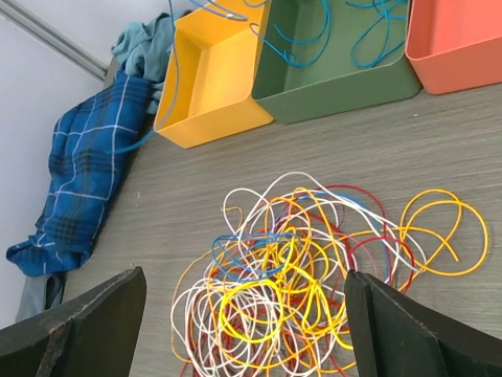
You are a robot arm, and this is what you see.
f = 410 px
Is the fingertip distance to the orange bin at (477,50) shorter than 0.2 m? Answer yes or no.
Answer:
no
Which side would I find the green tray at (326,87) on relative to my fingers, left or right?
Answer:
right
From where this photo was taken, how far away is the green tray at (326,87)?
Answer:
0.419 m
